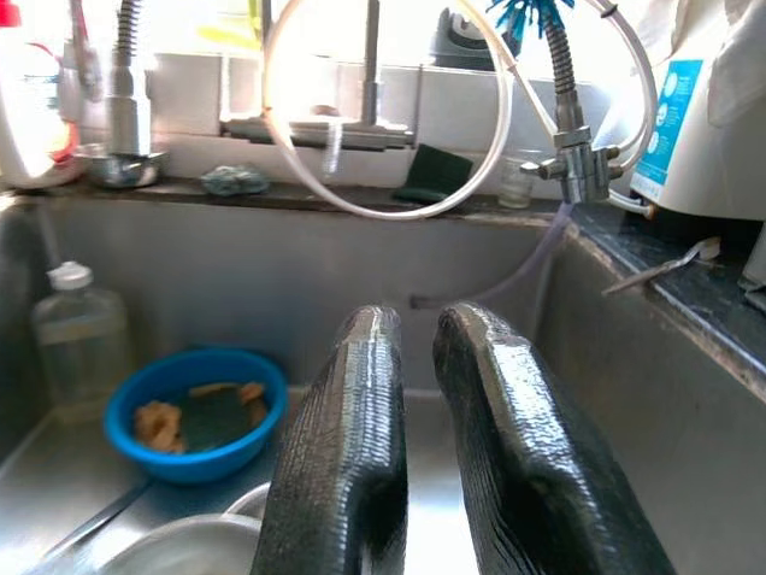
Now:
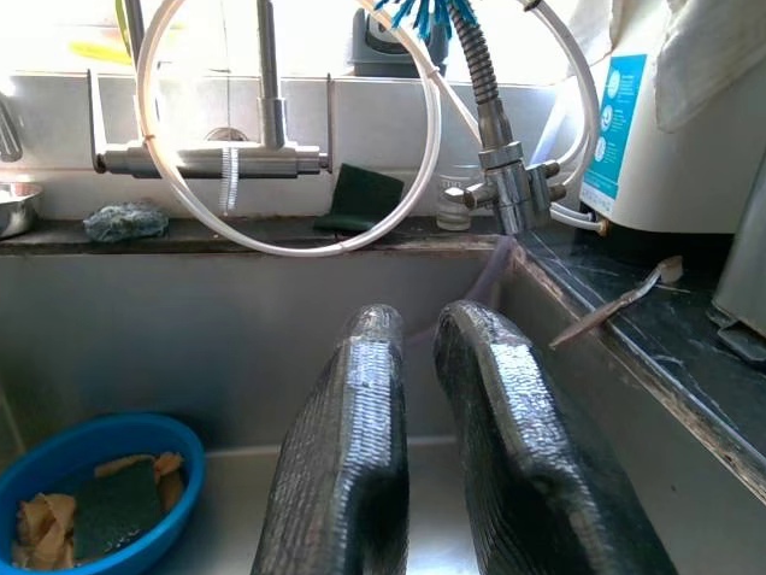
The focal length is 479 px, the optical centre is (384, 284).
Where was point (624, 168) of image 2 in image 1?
[674, 158]
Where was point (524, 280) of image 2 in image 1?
[576, 251]
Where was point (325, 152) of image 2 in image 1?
[411, 131]
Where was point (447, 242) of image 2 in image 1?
[508, 217]
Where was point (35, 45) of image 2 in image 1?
[173, 28]
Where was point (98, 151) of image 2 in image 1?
[222, 119]
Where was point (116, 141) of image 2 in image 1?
[238, 111]
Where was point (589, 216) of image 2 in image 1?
[638, 201]
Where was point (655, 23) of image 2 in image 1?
[713, 33]
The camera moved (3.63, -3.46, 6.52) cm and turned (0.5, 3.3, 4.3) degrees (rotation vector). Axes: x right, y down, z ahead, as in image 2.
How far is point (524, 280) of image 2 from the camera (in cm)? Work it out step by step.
Match in image 1: (576, 251)
Lens distortion: small
Corrected for the turn = (576, 251) rotated by (-0.5, -3.3, -4.3) degrees = (542, 243)
Parallax in y = 243 − 280 = -37 px
Pixels from centre = 243 − 284 = -41 px
Depth = (focal length × move down − pixels from centre × move ahead) ÷ parallax = (479 × (-3.46) − (-41) × 6.52) ÷ (-37) = (-1657.34 − (-267.32)) ÷ (-37) = -1390.02 ÷ (-37) = 37.6 cm
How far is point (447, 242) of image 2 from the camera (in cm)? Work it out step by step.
Match in image 1: (508, 217)
Lens distortion: small
Corrected for the turn = (508, 217) rotated by (-0.5, -3.3, -4.3) degrees = (474, 214)
Parallax in y = 214 − 242 = -28 px
Pixels from centre = 214 − 284 = -70 px
Depth = (focal length × move down − pixels from centre × move ahead) ÷ parallax = (479 × (-3.46) − (-70) × 6.52) ÷ (-28) = (-1657.34 − (-456.4)) ÷ (-28) = -1200.94 ÷ (-28) = 42.9 cm
